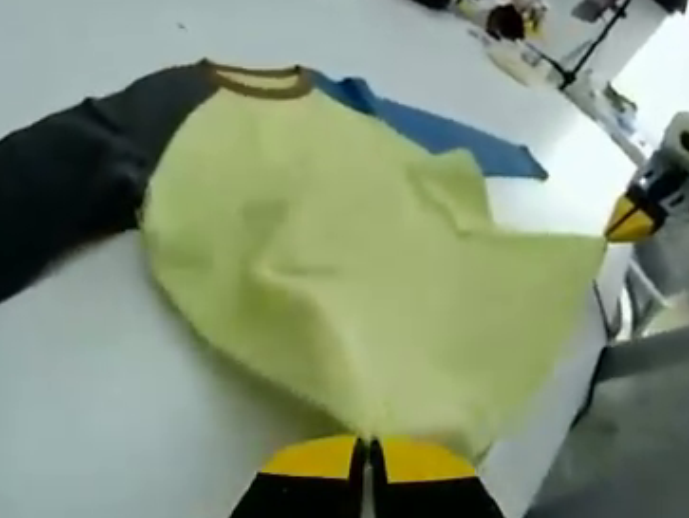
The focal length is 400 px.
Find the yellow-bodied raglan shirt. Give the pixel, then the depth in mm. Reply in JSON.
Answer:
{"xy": [331, 257], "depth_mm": 269}

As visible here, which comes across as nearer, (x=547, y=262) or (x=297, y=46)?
(x=547, y=262)

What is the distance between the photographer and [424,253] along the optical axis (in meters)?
0.308

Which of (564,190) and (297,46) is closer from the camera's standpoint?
(297,46)

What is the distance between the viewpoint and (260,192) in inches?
11.10

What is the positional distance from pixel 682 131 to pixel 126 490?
19.52 inches

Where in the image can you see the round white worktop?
(46, 427)

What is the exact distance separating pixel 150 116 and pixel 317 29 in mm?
417

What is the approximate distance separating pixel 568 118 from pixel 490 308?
1297 millimetres

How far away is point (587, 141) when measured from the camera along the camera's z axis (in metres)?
1.139

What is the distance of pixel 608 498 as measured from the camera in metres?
0.214

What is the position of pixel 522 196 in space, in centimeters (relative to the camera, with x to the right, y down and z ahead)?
(24.5, -8.7, 51.2)

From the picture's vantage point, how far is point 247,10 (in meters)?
0.526

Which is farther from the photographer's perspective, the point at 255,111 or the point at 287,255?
the point at 255,111

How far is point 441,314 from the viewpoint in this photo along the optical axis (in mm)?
259

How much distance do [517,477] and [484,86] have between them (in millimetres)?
864

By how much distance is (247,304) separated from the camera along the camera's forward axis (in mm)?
215

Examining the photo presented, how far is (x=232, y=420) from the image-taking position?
180 millimetres

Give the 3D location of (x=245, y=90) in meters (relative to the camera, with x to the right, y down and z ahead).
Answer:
(-0.098, -0.163, 0.361)
